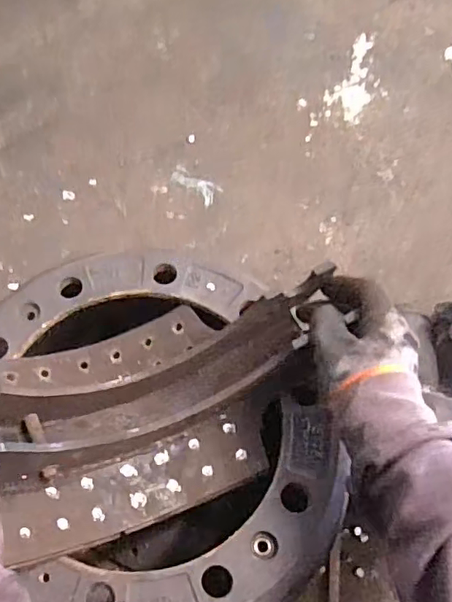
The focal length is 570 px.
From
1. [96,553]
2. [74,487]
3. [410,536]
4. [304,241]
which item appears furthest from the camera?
[304,241]

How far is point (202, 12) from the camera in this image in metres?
1.242

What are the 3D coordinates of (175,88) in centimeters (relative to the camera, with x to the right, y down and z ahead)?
(-10.4, -39.7, 114.3)

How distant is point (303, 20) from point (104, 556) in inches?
42.85

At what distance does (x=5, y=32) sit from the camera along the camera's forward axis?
118.4 cm

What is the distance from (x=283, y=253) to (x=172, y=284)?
37.8 centimetres

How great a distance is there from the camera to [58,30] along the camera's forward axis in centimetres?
119.0

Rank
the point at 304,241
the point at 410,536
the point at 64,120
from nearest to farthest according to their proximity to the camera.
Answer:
the point at 410,536, the point at 304,241, the point at 64,120

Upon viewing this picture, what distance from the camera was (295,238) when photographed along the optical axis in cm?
97.7

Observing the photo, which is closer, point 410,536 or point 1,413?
point 410,536

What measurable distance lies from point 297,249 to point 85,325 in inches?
15.59

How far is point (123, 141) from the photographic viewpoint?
3.515 feet

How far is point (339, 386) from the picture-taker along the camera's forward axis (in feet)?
1.480

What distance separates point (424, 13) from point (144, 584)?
1.234 metres

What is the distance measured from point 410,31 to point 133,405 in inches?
40.41

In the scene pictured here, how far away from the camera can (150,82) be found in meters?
1.147

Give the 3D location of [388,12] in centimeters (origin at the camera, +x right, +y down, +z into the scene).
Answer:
(31.4, -56.6, 128.0)

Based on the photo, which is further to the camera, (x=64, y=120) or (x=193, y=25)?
(x=193, y=25)

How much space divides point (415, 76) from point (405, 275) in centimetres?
43.8

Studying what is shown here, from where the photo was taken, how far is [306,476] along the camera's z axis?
0.526m

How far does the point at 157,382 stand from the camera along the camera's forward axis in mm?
568

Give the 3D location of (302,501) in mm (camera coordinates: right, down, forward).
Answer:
(69, 187, 516)

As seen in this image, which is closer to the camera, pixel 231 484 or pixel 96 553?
pixel 231 484
